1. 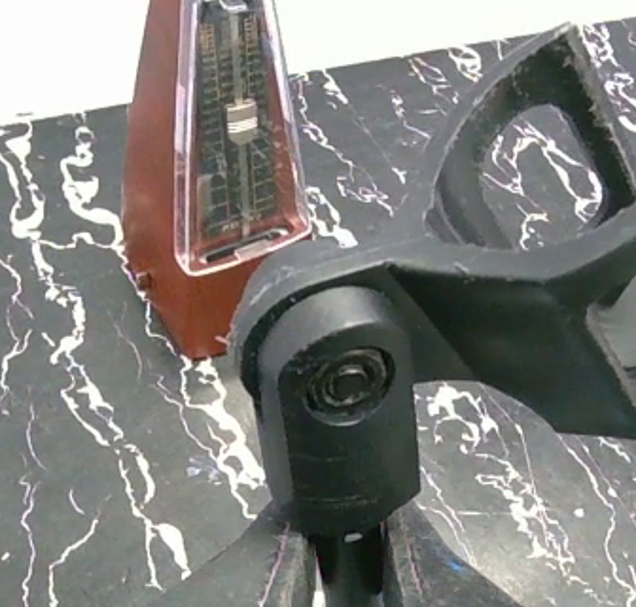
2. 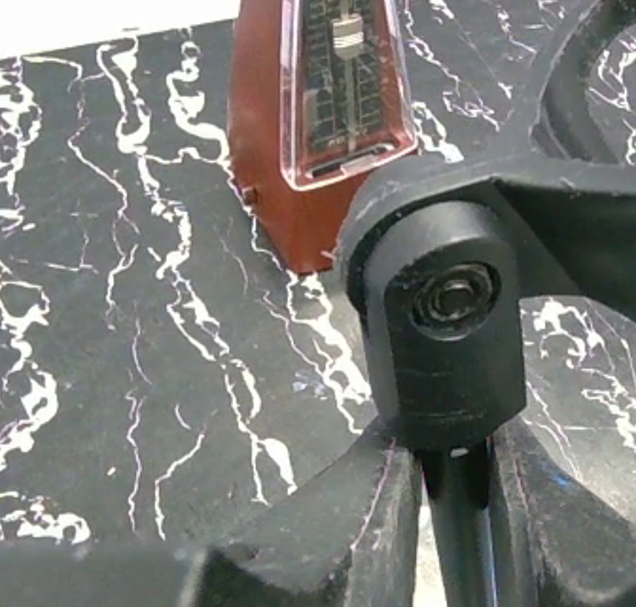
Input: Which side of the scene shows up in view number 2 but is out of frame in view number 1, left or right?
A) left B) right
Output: A)
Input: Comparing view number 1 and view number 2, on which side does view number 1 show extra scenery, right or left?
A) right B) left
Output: A)
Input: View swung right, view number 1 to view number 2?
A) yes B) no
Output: B)
